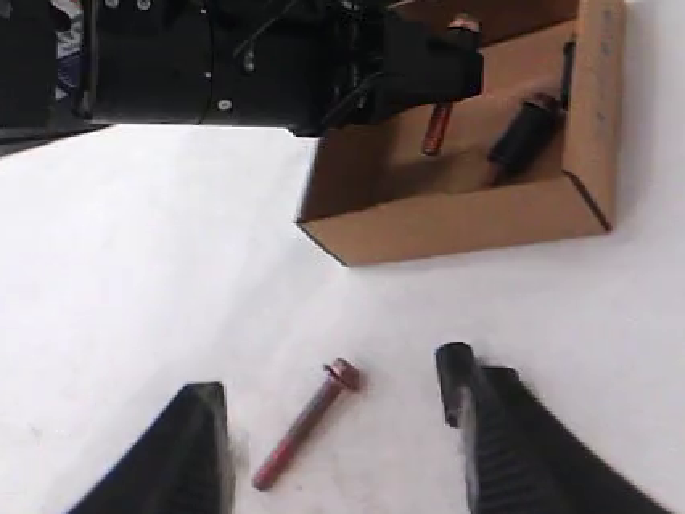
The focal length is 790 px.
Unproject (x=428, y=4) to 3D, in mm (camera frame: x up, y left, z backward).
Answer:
(150, -51, -459)

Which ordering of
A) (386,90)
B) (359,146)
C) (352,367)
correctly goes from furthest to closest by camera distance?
(359,146) → (352,367) → (386,90)

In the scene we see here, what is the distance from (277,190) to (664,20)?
0.834 ft

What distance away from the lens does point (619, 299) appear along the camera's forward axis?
340 millimetres

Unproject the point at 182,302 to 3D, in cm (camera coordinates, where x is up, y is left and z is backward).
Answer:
(-3.0, 10.5, -52.1)

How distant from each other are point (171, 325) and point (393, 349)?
0.179 m

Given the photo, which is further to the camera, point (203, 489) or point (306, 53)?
point (306, 53)

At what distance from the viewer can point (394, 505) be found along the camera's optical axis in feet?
1.164

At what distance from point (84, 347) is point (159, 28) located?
31.8 cm

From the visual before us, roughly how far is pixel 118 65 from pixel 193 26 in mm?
34

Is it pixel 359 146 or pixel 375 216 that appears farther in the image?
pixel 359 146

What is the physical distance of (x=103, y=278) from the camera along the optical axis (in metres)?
0.596

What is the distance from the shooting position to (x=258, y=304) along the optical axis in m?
0.476

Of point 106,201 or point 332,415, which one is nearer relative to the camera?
point 332,415

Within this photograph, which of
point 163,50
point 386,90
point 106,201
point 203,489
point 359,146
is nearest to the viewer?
point 203,489

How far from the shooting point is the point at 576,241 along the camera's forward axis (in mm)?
367

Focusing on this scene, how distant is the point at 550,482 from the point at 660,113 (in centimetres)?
33.5

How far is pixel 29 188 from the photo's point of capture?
762 mm

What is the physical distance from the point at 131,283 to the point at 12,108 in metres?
0.287

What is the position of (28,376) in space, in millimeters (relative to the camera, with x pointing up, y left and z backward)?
(-87, 229, -585)

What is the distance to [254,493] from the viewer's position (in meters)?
0.405

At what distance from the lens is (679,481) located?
29.2 cm

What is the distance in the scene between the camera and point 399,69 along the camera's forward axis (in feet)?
1.170
